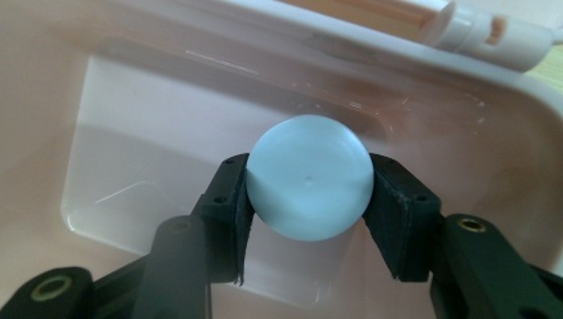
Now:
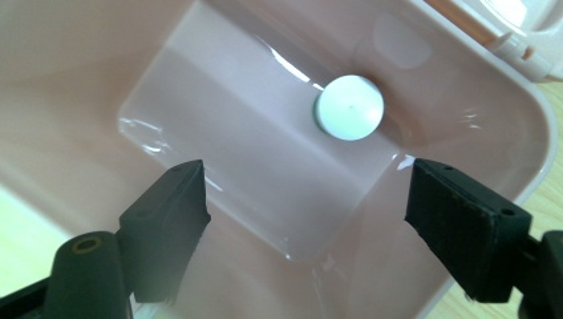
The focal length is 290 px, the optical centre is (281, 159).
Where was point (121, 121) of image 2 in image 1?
[68, 218]
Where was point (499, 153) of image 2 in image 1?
[506, 168]
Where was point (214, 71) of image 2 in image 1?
[141, 130]
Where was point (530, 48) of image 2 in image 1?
[498, 18]
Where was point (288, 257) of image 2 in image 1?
[300, 303]
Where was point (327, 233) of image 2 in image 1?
[333, 266]
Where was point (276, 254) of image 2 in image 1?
[286, 304]
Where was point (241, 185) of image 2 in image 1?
hidden
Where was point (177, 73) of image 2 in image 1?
[103, 147]
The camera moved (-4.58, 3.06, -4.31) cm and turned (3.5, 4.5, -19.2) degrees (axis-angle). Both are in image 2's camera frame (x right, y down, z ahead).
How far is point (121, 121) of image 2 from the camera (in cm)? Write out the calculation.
Match in image 1: (68, 218)
Lens distortion: small
Corrected for the turn = (68, 218) rotated by (-3.5, -4.5, 19.2) degrees = (18, 158)
Parallax in x = 18 - 121 = -103 px
Pixels from centre = 18 - 281 = -263 px
Depth = (focal length × move right - pixels from centre × move ahead) / parallax = (290 × (-4.58) - (-263) × (-4.31)) / (-103) = (-1328.2 - 1133.53) / (-103) = -2461.73 / (-103) = 23.9 cm
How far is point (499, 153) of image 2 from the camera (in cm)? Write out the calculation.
Match in image 1: (506, 168)
Lens distortion: small
Corrected for the turn = (506, 168) rotated by (-3.5, -4.5, 19.2) degrees = (457, 251)
Parallax in y = 251 - 153 = 98 px
Pixels from centre = 251 - 159 = 92 px
Depth = (focal length × move down - pixels from centre × move ahead) / parallax = (290 × 3.06 - 92 × (-4.31)) / 98 = (887.4 - (-396.52)) / 98 = 1283.92 / 98 = 13.1 cm
